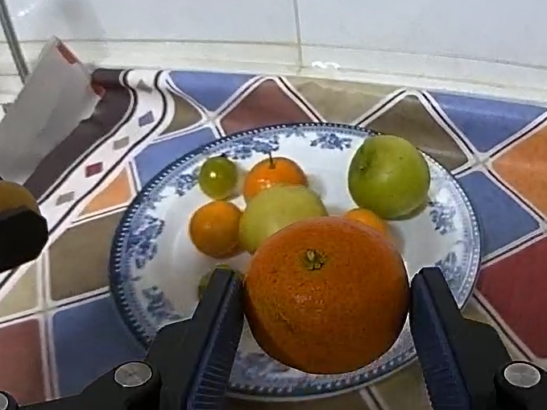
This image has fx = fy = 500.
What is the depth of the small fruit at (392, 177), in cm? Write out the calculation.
Real size ≈ 5.0 cm
Edge pixels: (352, 158), (428, 195)
Size in pixels = √((428 - 352)² + (195 - 158)²) = 85 px
Distance from the camera = focal length × real size / size in pixels = 500 × 5.0 / 85 = 29.4 cm
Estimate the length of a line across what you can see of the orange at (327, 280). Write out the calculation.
Real size ≈ 3.7 cm
Edge pixels: (327, 217), (327, 373)
Size in pixels = 373 - 217 = 156 px
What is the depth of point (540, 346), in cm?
22.2
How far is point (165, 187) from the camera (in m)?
0.33
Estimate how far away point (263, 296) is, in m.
0.11
